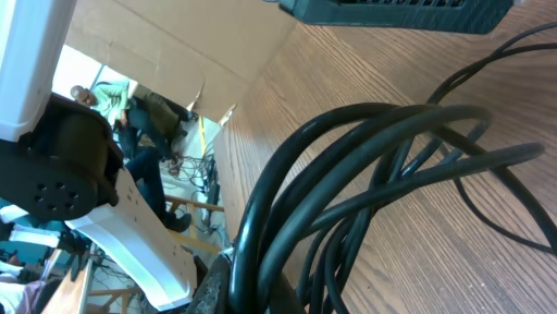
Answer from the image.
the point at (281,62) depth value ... 86 cm
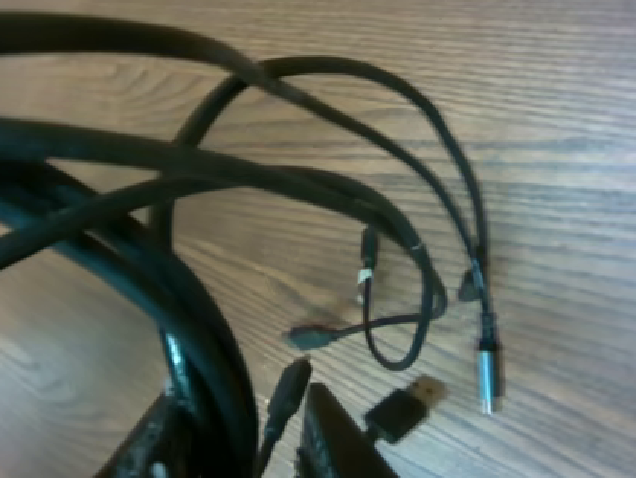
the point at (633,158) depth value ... 25 cm
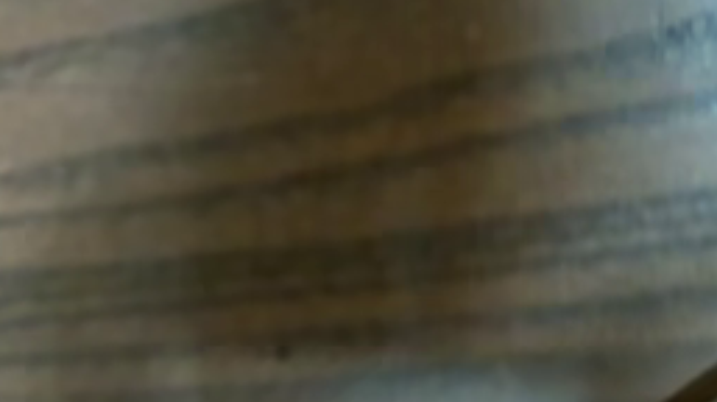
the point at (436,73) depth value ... 10 cm
